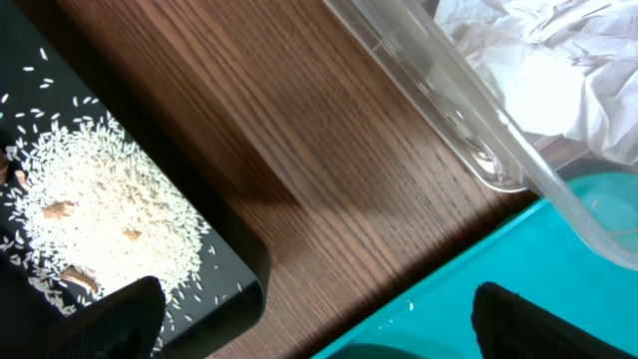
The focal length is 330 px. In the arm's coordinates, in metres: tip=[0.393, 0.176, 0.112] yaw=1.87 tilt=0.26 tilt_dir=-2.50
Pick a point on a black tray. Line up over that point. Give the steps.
Black tray: at (182, 340)
Where the gripper would land: (335, 195)
Offset right in the image: about -0.112 m
Offset up in the image: about -0.117 m
Image right, in the arm's axes = (cos(yaw), sin(yaw)) = (cos(1.87), sin(1.87)) = (-0.295, 0.956)
Image up, in the arm's axes = (-sin(yaw), cos(yaw)) = (-0.956, -0.295)
Move = offset right * image right + offset up * image up = -0.112 * (-0.295, 0.956) + (-0.117) * (-0.956, -0.295) = (0.145, -0.073) m
Target = tip + move = (0.393, 0.176) + (0.145, -0.073) = (0.538, 0.103) m
Distance to move = sqrt(0.145^2 + (-0.073)^2) = 0.162 m
Lined up before moving (within 0.02 m)? 0.162 >= 0.02, so no
